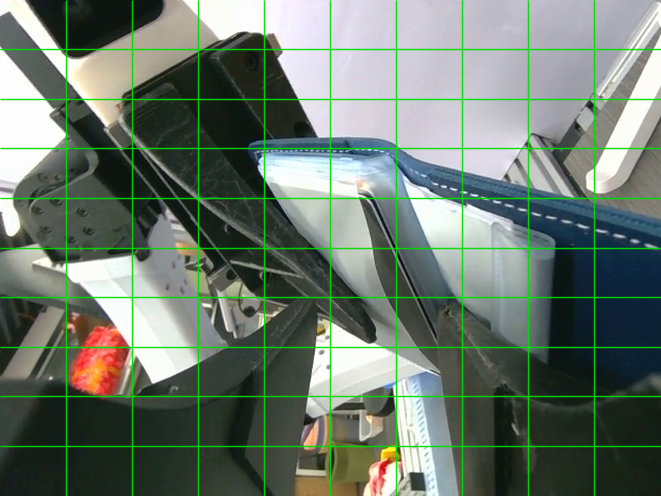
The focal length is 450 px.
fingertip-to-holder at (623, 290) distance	7.9 centimeters
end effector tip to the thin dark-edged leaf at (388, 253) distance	2.4 centimeters
